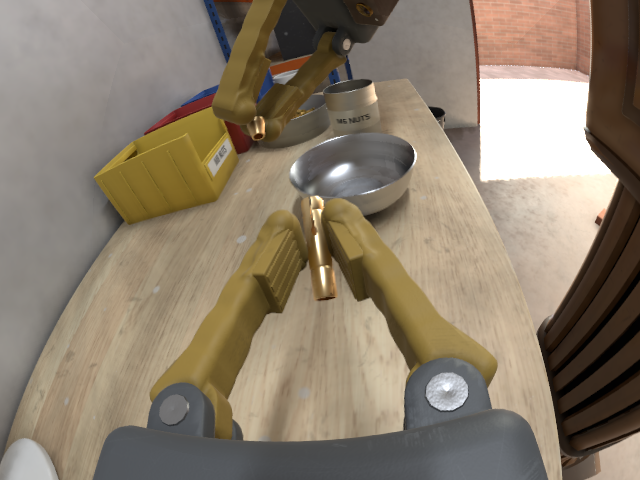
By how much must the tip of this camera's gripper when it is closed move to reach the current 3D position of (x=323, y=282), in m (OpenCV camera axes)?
(0.004, 0.023, -0.009)

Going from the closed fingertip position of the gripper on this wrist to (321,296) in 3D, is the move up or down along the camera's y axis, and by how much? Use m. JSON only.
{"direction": "down", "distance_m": 0.029}

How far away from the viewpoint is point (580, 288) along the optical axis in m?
0.26

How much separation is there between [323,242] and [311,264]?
12 mm

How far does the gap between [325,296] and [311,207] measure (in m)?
0.05

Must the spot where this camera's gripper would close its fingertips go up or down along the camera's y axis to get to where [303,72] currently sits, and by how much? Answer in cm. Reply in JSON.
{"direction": "up", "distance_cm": 11.0}

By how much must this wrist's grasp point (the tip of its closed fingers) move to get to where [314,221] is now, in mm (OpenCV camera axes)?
(0, -5, 1)

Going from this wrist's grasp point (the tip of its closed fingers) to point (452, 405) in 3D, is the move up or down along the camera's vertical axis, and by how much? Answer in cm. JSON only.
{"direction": "down", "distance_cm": 3.7}

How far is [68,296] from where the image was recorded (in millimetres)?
375

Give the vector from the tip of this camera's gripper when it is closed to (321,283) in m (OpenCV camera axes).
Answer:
(0.003, 0.023, -0.009)

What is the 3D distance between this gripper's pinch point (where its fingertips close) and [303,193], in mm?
169

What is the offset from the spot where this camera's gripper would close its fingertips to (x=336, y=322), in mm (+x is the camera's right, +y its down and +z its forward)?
(17, 75, 105)

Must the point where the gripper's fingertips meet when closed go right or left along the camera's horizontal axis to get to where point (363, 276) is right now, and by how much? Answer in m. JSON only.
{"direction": "right", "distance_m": 0.018}

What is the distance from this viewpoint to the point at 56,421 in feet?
0.66

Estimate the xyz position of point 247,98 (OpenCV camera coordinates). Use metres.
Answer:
(-0.039, -0.076, 0.139)

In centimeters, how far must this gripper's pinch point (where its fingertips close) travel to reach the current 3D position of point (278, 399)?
14.6

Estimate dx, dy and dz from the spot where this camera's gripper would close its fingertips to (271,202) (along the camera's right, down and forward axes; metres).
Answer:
(-0.066, -0.049, 0.270)

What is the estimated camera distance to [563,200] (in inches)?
49.54

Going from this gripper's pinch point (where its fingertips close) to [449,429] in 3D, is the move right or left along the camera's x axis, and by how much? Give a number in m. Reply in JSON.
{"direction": "right", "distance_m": 0.023}
